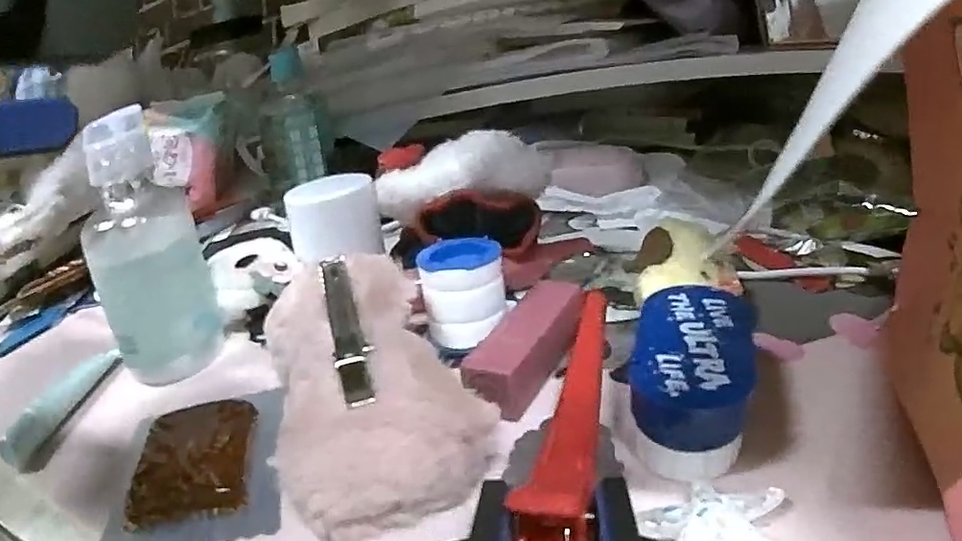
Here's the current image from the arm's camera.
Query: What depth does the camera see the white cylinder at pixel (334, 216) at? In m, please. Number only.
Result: 0.224
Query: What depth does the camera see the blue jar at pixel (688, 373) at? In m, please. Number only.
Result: 0.145
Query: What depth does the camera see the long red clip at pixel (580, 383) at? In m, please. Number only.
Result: 0.157
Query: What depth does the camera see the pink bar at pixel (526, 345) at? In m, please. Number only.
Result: 0.176
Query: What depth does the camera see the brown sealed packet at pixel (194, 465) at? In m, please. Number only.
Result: 0.152
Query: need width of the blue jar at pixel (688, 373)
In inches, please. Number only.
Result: 1.3
